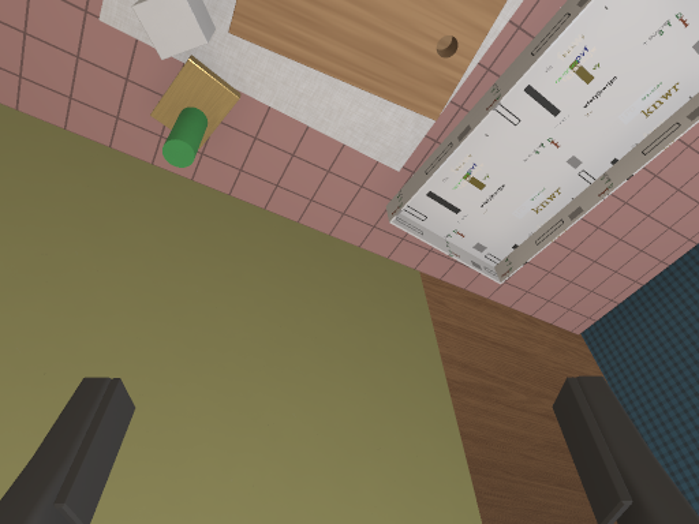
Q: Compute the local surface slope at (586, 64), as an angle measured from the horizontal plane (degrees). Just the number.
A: 0
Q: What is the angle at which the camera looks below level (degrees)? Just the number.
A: 48
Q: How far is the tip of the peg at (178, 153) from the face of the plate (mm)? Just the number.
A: 59
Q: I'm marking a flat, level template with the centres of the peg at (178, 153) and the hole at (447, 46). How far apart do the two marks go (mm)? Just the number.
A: 210
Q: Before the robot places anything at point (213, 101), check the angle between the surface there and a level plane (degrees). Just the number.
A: 0
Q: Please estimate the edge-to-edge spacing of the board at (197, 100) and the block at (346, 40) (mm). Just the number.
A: 55
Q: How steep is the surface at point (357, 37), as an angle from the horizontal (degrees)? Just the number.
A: 0
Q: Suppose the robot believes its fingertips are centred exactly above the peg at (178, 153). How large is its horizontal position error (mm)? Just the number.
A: 143
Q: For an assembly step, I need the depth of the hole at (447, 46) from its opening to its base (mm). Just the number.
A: 18
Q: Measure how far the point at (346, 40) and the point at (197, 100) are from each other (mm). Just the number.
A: 148
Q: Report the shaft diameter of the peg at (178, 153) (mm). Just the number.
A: 24
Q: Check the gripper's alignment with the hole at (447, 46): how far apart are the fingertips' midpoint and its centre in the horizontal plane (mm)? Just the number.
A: 83
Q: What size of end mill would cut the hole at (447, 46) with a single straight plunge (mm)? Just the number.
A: 15
